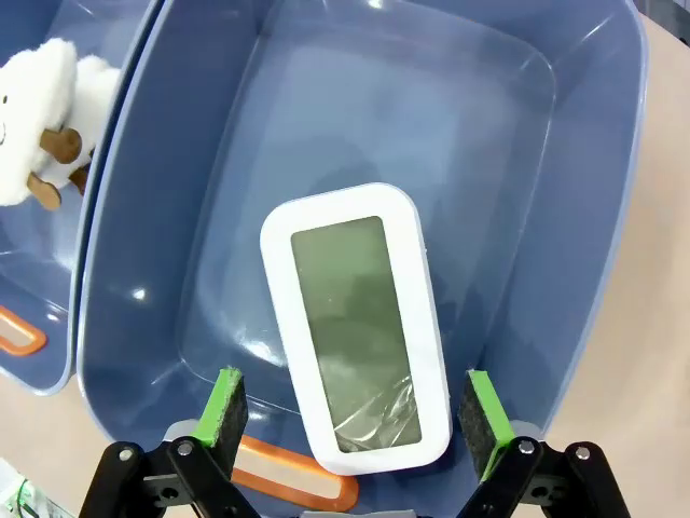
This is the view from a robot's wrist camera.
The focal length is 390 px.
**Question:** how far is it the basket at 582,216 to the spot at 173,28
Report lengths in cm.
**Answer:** 19.3cm

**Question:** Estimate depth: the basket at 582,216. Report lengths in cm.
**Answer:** 14.5cm

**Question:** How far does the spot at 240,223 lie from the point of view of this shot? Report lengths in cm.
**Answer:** 22.0cm

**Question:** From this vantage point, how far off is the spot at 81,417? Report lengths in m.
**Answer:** 0.266m

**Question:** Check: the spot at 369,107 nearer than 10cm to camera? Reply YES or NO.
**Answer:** NO

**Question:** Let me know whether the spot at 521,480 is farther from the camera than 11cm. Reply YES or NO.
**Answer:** NO

